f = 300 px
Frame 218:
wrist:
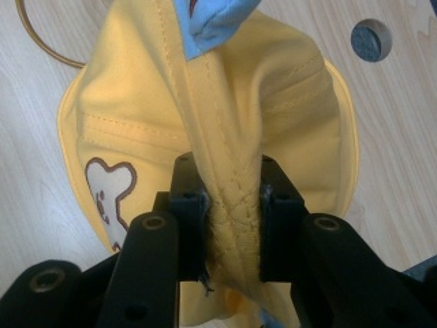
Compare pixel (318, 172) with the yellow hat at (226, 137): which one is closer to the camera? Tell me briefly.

It looks like the yellow hat at (226, 137) is nearer.

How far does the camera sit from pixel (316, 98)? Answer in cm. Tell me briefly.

About 14.8 cm from the camera.

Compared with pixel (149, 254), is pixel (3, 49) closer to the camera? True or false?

false

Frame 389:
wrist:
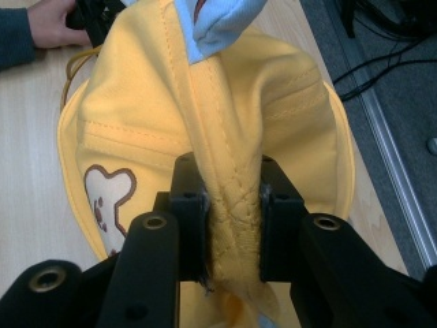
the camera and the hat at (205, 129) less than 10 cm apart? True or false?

true

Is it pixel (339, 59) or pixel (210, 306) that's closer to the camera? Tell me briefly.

Pixel (210, 306), by the look of it.

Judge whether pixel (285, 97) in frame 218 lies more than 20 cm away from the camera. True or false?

false

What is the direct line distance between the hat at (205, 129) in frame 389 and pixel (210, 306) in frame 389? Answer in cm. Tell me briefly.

It comes to 5.6 cm.

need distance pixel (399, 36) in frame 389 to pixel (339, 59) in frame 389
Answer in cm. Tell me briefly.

Best guess: 38.6 cm.

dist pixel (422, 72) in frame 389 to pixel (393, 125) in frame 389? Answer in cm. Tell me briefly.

roughly 36.2 cm

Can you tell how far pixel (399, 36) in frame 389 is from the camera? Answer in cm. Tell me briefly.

It's 152.5 cm away.

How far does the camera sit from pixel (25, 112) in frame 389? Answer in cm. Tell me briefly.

About 42.0 cm.

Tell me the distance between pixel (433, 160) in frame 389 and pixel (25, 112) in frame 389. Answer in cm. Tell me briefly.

That's roughly 152.5 cm.

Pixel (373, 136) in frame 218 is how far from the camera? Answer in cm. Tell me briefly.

34.8 cm.

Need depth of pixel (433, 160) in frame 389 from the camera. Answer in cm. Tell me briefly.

Close to 134.8 cm.

